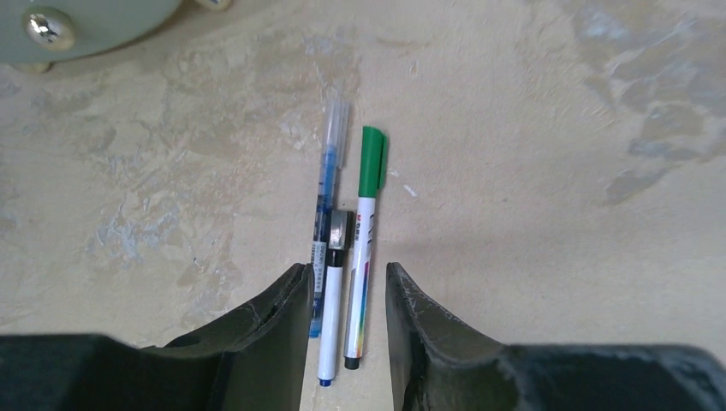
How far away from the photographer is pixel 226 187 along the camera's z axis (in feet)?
0.80

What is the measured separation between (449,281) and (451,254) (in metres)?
0.01

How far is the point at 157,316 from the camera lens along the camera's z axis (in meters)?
0.25

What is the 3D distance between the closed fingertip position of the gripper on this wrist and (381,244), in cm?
7.4

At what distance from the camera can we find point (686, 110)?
19.2 cm

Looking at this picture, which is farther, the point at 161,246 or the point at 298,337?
the point at 161,246

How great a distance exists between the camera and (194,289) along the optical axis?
0.801 ft

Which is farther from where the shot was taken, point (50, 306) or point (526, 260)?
point (50, 306)

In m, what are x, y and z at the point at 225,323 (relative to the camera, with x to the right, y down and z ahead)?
(-0.033, 0.026, 0.084)

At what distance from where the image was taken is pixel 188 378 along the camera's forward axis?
1.79 inches

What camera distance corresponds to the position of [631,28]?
0.20m

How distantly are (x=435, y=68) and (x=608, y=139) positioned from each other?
0.10 meters

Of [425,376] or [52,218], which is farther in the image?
[52,218]

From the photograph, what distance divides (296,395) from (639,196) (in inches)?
7.73

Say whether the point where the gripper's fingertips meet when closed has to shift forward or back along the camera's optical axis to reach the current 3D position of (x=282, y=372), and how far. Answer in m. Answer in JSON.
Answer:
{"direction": "back", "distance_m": 0.057}

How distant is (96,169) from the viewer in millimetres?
265

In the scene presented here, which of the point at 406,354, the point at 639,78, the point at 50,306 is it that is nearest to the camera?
the point at 406,354

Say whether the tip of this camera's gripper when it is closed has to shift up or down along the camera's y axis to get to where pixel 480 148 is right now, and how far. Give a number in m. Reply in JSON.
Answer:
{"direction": "up", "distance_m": 0.059}

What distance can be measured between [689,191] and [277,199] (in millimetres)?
229

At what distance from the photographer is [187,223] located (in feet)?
0.81

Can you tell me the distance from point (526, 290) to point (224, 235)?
7.41 inches

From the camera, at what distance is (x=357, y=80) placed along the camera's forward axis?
9.00 inches

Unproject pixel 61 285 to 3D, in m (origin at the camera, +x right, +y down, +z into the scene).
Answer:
(-0.224, 0.056, 0.266)

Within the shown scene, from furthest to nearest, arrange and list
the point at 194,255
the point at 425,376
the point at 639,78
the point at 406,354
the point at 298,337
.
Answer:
the point at 194,255
the point at 639,78
the point at 298,337
the point at 406,354
the point at 425,376

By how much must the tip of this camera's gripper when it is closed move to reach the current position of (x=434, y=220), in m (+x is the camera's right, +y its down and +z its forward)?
(0.046, -0.017, 0.067)

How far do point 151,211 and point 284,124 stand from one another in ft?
0.37

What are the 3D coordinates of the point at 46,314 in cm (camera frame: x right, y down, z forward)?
(-23.6, 7.7, 26.8)
